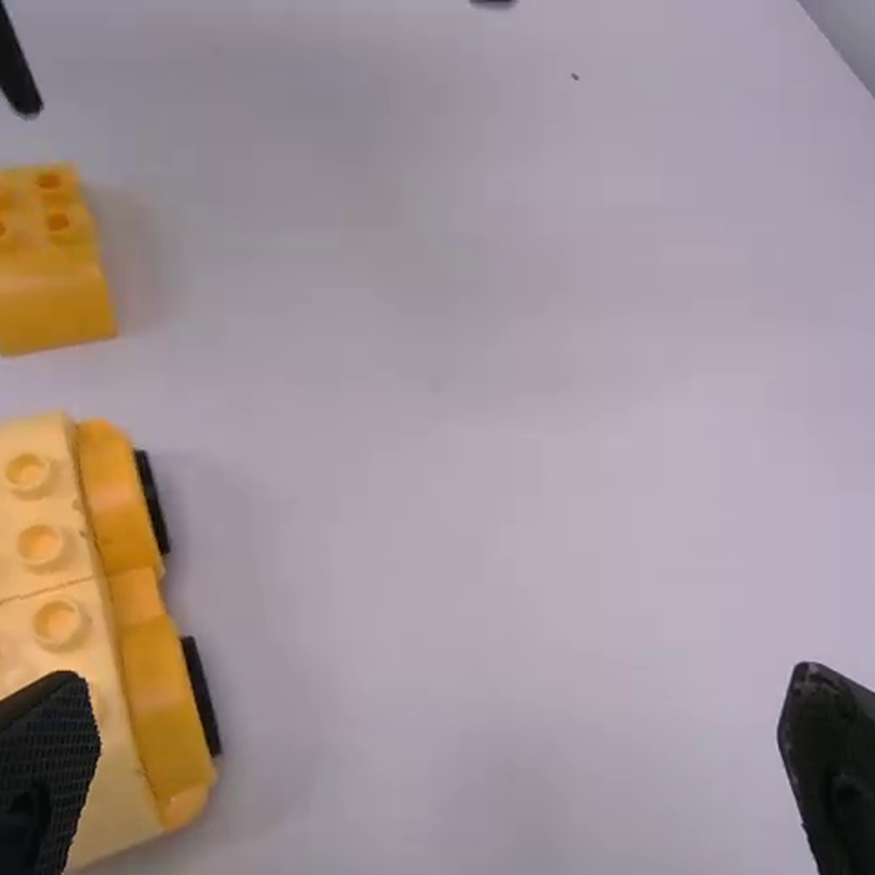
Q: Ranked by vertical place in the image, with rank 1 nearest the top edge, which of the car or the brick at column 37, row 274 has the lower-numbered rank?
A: The brick.
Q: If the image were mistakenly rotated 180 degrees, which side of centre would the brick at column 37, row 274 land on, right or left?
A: Right.
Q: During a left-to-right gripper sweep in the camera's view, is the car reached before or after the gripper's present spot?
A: Before.
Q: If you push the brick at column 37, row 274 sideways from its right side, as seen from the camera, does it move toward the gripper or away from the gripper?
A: Away from the gripper.
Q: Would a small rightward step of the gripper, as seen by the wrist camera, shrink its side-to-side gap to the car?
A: No.
